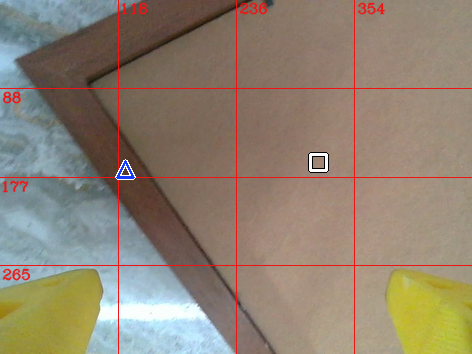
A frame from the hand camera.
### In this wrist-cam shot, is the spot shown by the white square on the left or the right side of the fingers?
right

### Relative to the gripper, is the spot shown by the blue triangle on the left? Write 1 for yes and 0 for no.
1

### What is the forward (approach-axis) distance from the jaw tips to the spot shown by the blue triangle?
approx. 0.045 metres

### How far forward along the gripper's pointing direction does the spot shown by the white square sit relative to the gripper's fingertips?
approx. 0.086 metres

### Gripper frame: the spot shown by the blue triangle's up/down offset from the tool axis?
0.021 metres up

